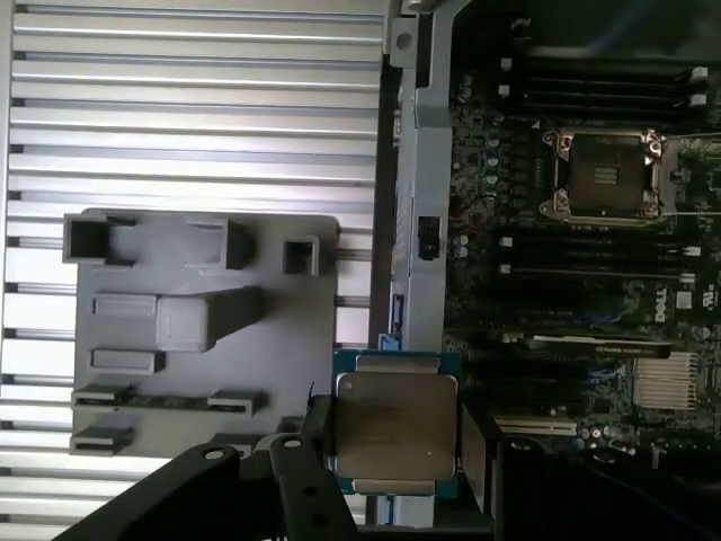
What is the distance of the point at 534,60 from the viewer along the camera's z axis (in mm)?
348

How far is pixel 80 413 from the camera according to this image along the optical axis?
372 mm

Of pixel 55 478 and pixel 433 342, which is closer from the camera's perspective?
pixel 433 342

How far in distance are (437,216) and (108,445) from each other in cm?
32.8

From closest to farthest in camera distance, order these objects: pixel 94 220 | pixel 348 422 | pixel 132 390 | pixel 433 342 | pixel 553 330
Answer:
pixel 348 422
pixel 433 342
pixel 553 330
pixel 94 220
pixel 132 390

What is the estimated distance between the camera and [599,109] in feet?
1.143

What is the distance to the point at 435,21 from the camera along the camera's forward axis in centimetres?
21.7

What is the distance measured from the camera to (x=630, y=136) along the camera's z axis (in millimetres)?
348

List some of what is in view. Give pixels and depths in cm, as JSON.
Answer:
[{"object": "cpu", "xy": [393, 424], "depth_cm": 15.6}, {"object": "case wall", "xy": [412, 224], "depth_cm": 20.2}]

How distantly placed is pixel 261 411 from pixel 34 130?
311mm

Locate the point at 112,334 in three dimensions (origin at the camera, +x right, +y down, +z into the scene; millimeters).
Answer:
(-210, 49, 372)

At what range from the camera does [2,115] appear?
37.9 centimetres

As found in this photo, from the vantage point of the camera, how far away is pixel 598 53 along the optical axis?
343 millimetres

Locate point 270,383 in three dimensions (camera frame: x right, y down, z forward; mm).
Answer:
(-76, 90, 372)

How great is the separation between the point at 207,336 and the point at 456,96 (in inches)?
10.30

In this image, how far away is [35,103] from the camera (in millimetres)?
379

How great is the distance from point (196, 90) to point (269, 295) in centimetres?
18.6

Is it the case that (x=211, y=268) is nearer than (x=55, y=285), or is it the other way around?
(x=211, y=268)
